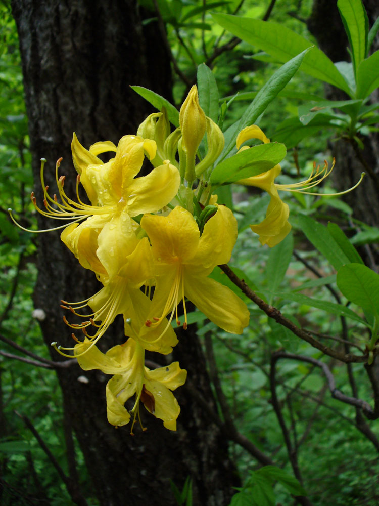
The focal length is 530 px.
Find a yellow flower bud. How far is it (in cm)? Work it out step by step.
Location: (192, 129)
Endpoints: (190, 180), (194, 84)
Size in the image = sqrt((194 - 190)^2 + (180 - 84)^2) = 96 px
Actual size: about 3.3 cm
Distance from the camera = focal length * actual size / size in the image = 530 * 3.3 / 96 = 18.2 cm
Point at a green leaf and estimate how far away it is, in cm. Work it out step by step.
Location: (283, 46)
Endpoints: (212, 14), (350, 90)
Size in the image = sqrt((350 - 212)^2 + (90 - 14)^2) = 158 px
Actual size: about 6.9 cm
Distance from the camera = focal length * actual size / size in the image = 530 * 6.9 / 158 = 23.1 cm
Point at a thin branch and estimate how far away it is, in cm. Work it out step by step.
Location: (288, 322)
Endpoints: (219, 266), (363, 362)
Size in the image = sqrt((363 - 219)^2 + (362 - 266)^2) = 173 px
Actual size: about 6.6 cm
Distance from the camera = focal length * actual size / size in the image = 530 * 6.6 / 173 = 20.2 cm
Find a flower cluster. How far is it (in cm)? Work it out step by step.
Location: (155, 248)
Endpoints: (114, 425), (193, 88)
Size in the image = sqrt((193 - 114)^2 + (425 - 88)^2) = 346 px
Actual size: about 12.1 cm
Distance from the camera = focal length * actual size / size in the image = 530 * 12.1 / 346 = 18.5 cm
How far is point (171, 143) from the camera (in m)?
0.193
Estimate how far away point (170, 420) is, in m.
0.214
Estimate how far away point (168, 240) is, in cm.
17.2
